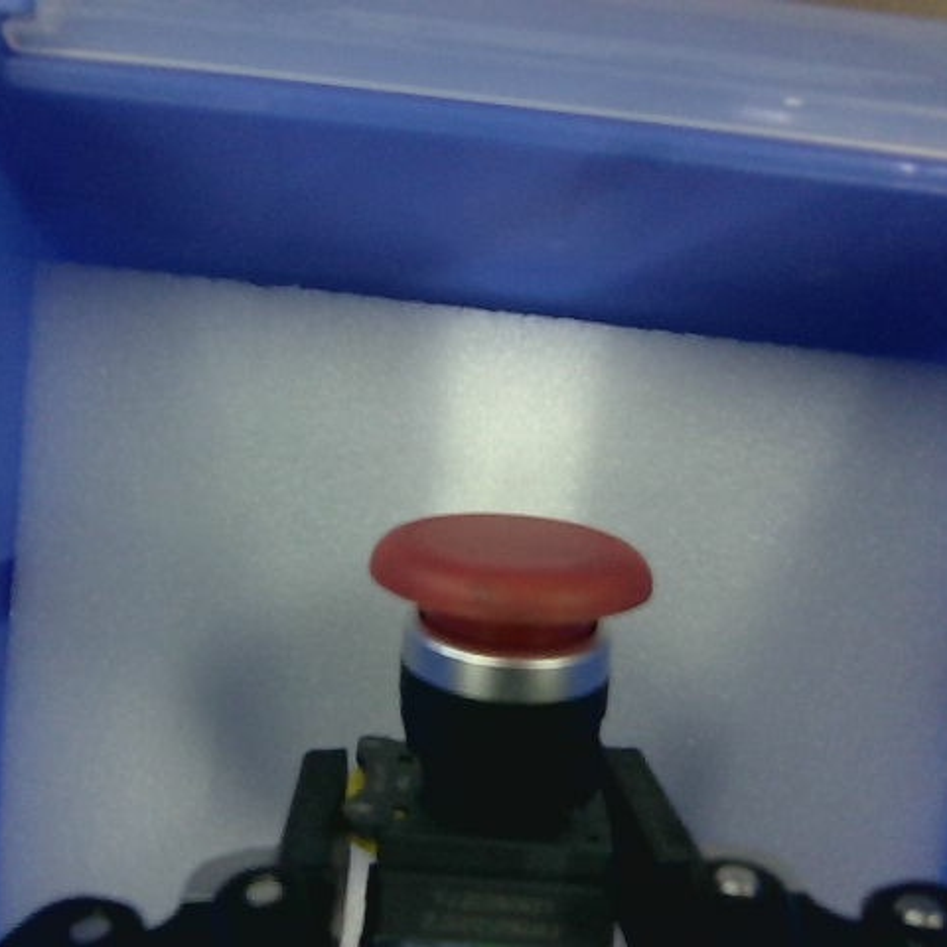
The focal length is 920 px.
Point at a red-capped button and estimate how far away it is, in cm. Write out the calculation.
Position in the image: (504, 582)
Edge pixels: (374, 576), (650, 592)
Apparent size = √((650 − 374)² + (592 − 576)²) = 276 px
True size ≈ 4.5 cm
Distance = focal length × true size / apparent size = 920 × 4.5 / 276 = 15.0 cm
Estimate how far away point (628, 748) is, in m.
0.164
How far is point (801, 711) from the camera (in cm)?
18.0
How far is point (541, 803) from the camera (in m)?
0.135
